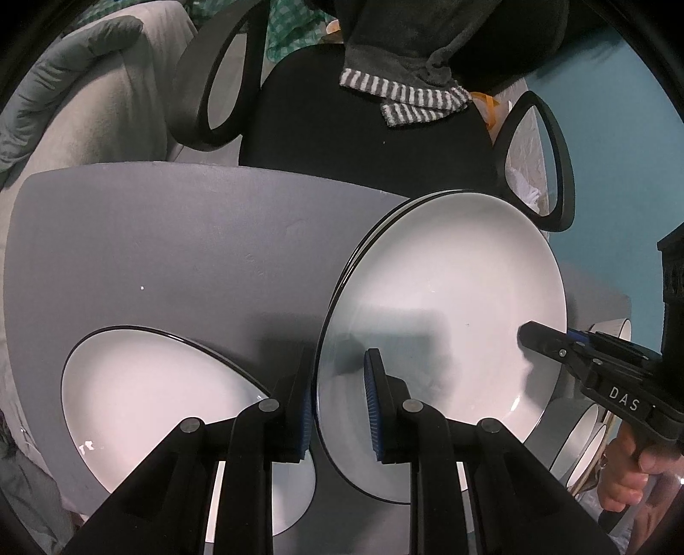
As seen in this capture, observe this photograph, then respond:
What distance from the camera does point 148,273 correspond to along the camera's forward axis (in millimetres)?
121

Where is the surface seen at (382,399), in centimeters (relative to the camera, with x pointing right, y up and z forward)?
(1.4, -3.6, 7.8)

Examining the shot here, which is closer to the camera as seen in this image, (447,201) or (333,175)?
(447,201)

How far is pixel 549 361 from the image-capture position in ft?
0.430

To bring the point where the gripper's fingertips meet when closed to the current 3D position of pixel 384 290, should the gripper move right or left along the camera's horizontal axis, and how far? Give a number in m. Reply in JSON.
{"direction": "right", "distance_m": 0.022}

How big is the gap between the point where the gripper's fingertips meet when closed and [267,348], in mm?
41

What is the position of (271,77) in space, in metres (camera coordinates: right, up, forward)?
(-0.108, 0.342, 0.314)

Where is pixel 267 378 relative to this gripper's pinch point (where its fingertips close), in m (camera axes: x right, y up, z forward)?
(-0.041, -0.019, 0.011)

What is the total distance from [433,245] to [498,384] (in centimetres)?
10.6

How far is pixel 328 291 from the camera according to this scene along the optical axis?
145 mm

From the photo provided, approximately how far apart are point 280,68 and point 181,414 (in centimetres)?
48.0

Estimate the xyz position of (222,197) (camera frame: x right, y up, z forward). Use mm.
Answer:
(-63, 49, 128)

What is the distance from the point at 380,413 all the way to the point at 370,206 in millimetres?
113

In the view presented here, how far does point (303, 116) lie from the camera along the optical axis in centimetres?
33.4

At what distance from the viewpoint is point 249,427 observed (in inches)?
2.46

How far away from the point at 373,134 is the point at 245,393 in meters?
0.398

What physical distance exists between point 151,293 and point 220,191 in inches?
2.79

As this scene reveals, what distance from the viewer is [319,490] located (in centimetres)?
15.3

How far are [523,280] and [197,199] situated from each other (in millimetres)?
197

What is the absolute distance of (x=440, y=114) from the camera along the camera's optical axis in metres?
0.363

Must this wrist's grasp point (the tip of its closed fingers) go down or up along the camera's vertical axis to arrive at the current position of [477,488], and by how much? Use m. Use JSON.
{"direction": "down", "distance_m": 0.019}

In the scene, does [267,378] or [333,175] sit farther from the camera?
[333,175]

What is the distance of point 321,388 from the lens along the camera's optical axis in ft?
0.350

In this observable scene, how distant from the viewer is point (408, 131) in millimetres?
372

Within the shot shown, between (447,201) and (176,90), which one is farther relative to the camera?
(176,90)

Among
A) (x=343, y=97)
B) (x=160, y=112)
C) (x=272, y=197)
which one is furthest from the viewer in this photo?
(x=160, y=112)

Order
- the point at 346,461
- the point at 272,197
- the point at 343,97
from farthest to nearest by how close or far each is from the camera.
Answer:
1. the point at 343,97
2. the point at 272,197
3. the point at 346,461
